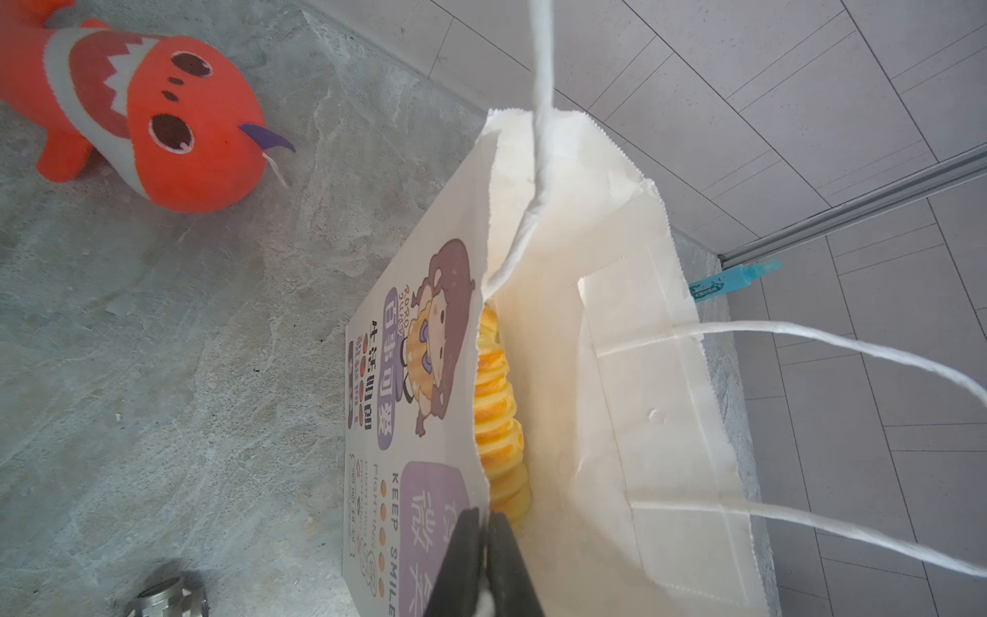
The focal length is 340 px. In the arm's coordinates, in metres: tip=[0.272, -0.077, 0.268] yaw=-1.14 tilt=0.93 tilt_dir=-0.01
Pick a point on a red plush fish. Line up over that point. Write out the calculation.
Red plush fish: pixel (177, 134)
Where the gripper would land: (430, 510)
Error right in the picture ~ -0.139 m
Error up in the picture ~ 0.213 m
Picture right, in the arm's axes = (cos(yaw), sin(yaw)) = (cos(-1.14), sin(-1.14)) = (0.418, -0.909)
Picture up, in the arm's axes = (-sin(yaw), cos(yaw)) = (0.909, 0.418)
Move = error right * picture right + error up * picture up = -0.139 * (0.418, -0.909) + 0.213 * (0.909, 0.418) = (0.136, 0.215) m
Goal = tip + move = (0.272, -0.077) + (0.136, 0.215) = (0.408, 0.138) m
Distance to move = sqrt(0.136**2 + 0.215**2) = 0.254 m
Lined up already (within 0.02 m)? 0.254 >= 0.02, so no
